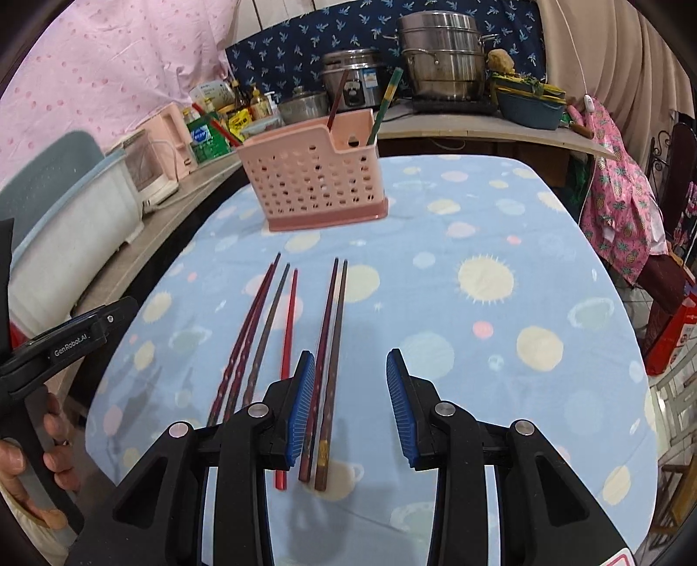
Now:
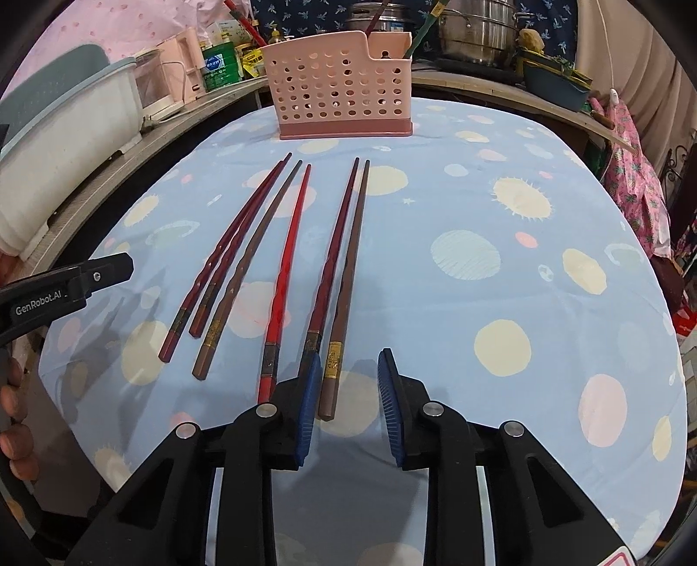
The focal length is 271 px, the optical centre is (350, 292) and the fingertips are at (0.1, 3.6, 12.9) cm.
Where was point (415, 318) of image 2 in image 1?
[381, 423]
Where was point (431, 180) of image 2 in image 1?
[400, 276]
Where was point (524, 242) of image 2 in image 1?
[480, 332]
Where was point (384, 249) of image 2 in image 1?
[358, 362]
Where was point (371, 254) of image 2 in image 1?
[348, 372]
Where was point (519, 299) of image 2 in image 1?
[466, 393]
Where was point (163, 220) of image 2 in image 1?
[179, 324]
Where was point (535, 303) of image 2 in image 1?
[481, 394]
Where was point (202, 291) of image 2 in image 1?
[224, 401]
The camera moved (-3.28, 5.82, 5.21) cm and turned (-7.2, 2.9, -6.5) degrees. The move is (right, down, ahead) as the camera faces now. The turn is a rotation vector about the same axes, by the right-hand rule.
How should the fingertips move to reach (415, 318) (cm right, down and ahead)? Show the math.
Match in image 1: (381, 423)
Lens distortion: too large to triangulate
Estimated depth ≈ 14.6 cm
Right of the camera = (x − centre x) × depth / focal length = (415 − 350) × 14.6 / 271 = 3.5 cm
Down from the camera = (y − centre y) × depth / focal length = (318 − 292) × 14.6 / 271 = 1.4 cm
From the fingertips = (right, down, depth) − fingertips = (3.5, 1.4, 14.6) − (0.1, 3.6, 12.9) = (3.4, -2.2, 1.7) cm
Would the fingertips close on that exact spot? no
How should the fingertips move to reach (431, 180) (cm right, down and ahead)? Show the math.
Match in image 1: (400, 276)
Lens distortion: too large to triangulate
Estimated depth ≈ 22.6 cm
Right of the camera ≈ 7.5 cm
Down from the camera ≈ -10.4 cm
From the fingertips = (right, down, depth) − fingertips = (7.5, -10.4, 22.6) − (0.1, 3.6, 12.9) = (7.4, -14.0, 9.7) cm
Would the fingertips close on that exact spot? no
